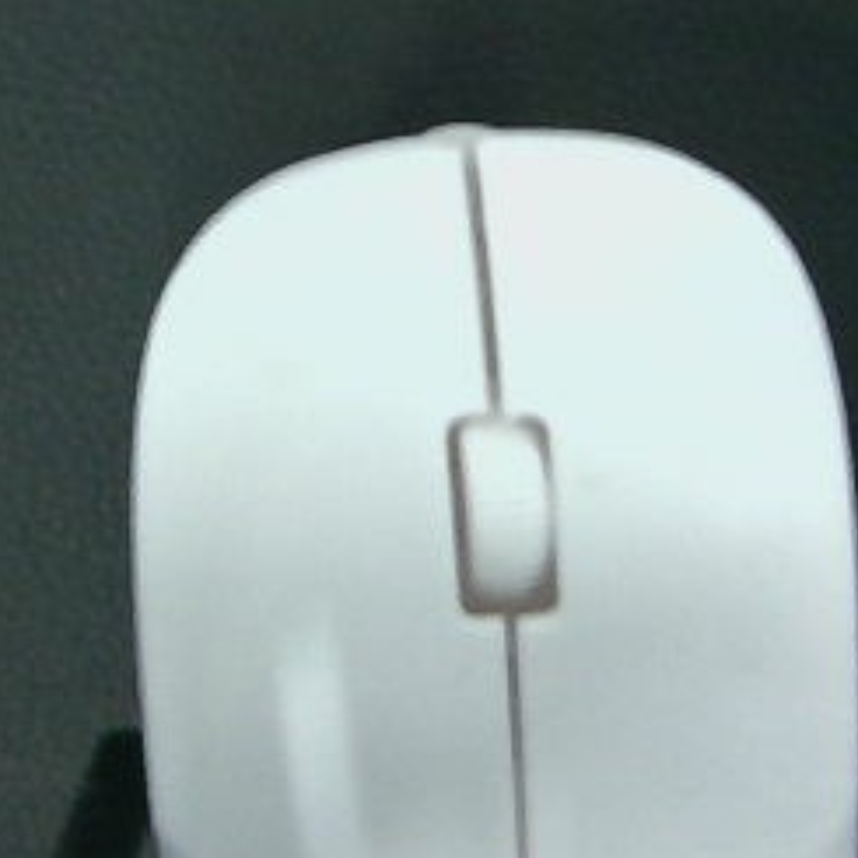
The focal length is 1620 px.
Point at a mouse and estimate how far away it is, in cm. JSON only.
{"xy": [499, 579], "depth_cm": 12.7}
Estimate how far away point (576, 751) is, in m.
0.128
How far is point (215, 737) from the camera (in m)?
0.128
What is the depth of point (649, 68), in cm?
16.1
